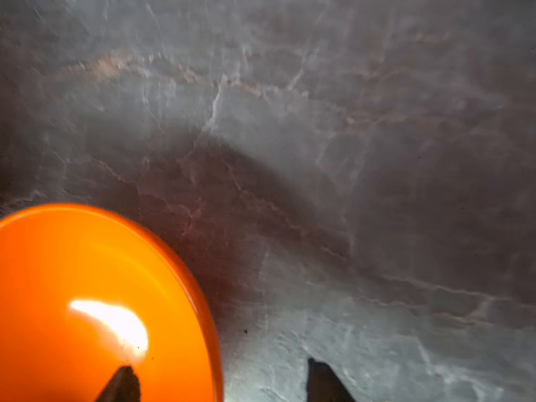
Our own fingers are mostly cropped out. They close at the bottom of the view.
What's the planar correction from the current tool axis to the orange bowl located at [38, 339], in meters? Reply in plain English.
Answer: It's 0.074 m to the left and 0.036 m down.
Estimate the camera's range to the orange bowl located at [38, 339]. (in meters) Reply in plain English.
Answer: It's roughly 0.152 m from the lens.
